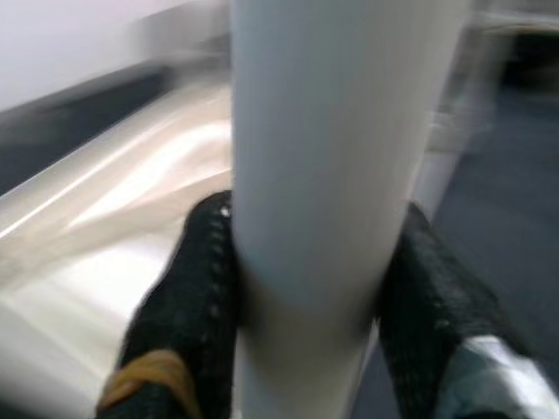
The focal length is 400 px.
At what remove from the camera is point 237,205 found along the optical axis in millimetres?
66

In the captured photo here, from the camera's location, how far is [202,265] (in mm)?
66

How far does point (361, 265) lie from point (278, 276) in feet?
0.045

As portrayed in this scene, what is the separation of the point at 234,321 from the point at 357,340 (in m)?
0.025

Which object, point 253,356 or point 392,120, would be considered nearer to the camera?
point 392,120

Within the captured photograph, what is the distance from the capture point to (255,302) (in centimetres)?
7.2

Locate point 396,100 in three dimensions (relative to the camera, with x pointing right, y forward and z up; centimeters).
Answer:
(1.6, 5.5, 1.5)

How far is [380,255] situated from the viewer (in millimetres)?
66

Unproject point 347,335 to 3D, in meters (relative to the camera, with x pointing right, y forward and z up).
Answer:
(0.013, 0.075, -0.024)

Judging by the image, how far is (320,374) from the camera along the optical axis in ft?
0.262

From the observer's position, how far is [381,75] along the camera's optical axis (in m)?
0.053

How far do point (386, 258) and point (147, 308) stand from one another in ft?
0.131

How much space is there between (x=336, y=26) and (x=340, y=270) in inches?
1.41

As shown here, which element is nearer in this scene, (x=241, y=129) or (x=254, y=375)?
(x=241, y=129)

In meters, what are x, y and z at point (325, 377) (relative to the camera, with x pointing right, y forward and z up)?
(0.009, 0.081, -0.034)

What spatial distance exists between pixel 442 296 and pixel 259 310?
0.102ft

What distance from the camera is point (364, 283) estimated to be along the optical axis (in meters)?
0.068

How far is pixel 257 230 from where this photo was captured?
0.063m

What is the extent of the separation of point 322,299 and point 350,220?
1.6cm

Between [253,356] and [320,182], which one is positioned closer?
[320,182]

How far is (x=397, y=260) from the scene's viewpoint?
2.82 inches
